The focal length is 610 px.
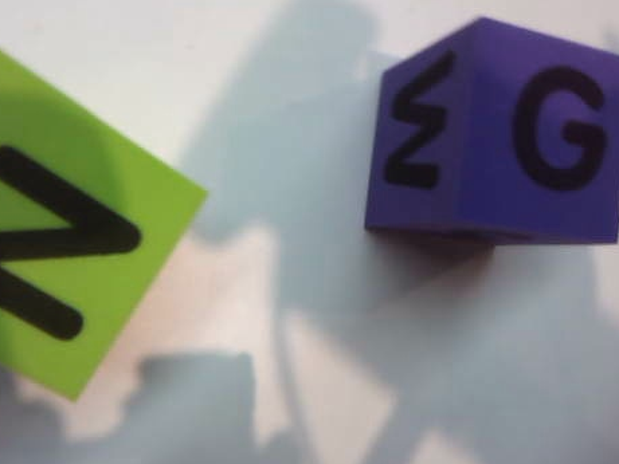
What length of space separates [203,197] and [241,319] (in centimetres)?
6.3

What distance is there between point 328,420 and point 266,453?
22 millimetres

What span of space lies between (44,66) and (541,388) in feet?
0.620

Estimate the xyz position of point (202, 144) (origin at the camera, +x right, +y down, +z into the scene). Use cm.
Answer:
(-3.1, -2.5, 17.6)

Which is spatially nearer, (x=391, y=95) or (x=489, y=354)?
(x=391, y=95)

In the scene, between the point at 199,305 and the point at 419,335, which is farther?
the point at 419,335

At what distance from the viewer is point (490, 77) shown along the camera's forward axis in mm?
151

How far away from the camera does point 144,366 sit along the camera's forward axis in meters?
0.169

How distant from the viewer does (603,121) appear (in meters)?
0.162

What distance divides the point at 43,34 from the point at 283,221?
0.271ft

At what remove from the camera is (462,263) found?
206 millimetres

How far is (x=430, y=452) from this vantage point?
0.200 metres

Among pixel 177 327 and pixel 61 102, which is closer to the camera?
pixel 61 102

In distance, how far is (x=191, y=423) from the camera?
0.173 metres

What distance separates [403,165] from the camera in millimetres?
174

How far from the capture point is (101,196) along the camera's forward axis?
0.389 ft

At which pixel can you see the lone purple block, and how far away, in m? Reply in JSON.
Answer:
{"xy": [502, 132], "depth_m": 0.152}

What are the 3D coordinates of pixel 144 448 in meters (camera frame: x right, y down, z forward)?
(-0.047, 0.061, 0.169)
